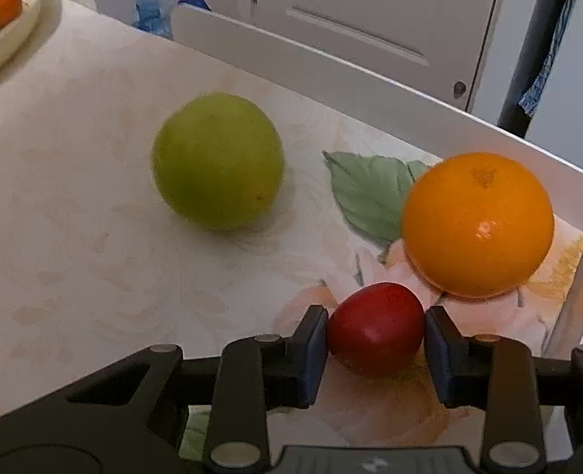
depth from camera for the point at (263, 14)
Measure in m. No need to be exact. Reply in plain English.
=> It's roughly 1.42 metres from the lens.
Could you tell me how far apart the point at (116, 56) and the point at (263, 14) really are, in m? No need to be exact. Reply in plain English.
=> My estimate is 1.29 metres.
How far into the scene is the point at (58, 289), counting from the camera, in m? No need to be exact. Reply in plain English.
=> 0.19 metres or so.
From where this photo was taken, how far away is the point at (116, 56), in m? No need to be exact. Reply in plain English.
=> That's 0.28 metres.
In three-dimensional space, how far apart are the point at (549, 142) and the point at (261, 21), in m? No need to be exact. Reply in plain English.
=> Around 1.39 metres.
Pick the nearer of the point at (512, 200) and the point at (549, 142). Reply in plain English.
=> The nearer one is the point at (512, 200).
